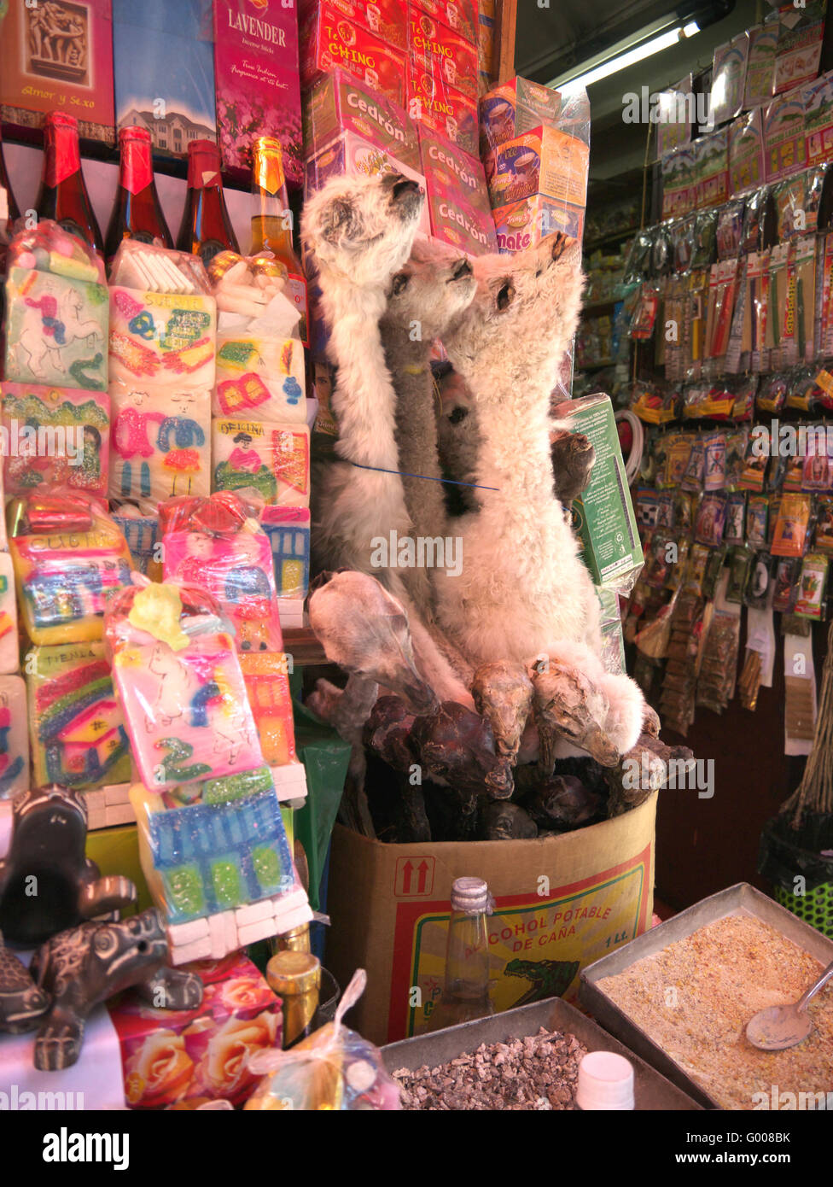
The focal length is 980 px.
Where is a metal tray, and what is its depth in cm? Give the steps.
Position in the image: (529, 1026)
Edges: (382, 1047), (698, 1104)
Span in the image = sqrt((698 - 382)^2 + (1104 - 1047)^2) = 321 px
Real span ≈ 30.1 cm
Depth = focal length * real span / span in the image = 980 * 30.1 / 321 = 91.9 cm
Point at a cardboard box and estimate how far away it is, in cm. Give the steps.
Position in the image: (523, 921)
Edges: (327, 950), (651, 876)
Span in the image = sqrt((651 - 327)^2 + (950 - 876)^2) = 332 px
Real span ≈ 35.7 cm
Depth = focal length * real span / span in the image = 980 * 35.7 / 332 = 105.4 cm
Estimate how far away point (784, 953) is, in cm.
112.0
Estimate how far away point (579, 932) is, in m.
1.104
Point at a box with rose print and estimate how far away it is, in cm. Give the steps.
Position in the image: (198, 1037)
Edges: (125, 1080), (273, 994)
Span in the image = sqrt((273 - 125)^2 + (1080 - 994)^2) = 171 px
Real span ≈ 12.2 cm
Depth = focal length * real span / span in the image = 980 * 12.2 / 171 = 69.9 cm
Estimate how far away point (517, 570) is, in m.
1.187
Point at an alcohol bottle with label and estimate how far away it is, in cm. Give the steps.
Position in the image: (276, 222)
Edges: (259, 137), (306, 346)
Span in the image = sqrt((306 - 259)^2 + (346 - 137)^2) = 214 px
Real span ≈ 25.8 cm
Depth = focal length * real span / span in the image = 980 * 25.8 / 214 = 118.1 cm
